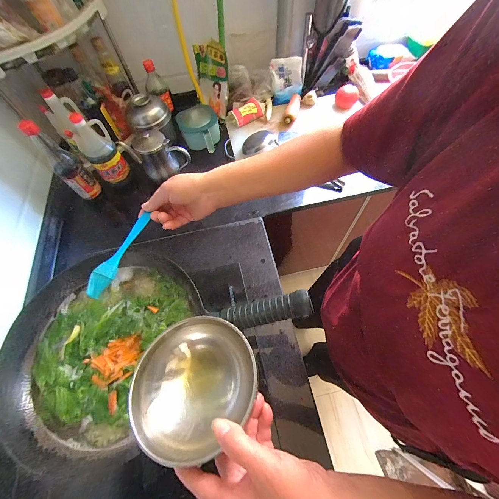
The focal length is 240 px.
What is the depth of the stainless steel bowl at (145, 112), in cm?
72.5
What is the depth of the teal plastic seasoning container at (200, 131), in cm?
79.2
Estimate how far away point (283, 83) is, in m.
0.814
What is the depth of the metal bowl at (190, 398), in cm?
26.4
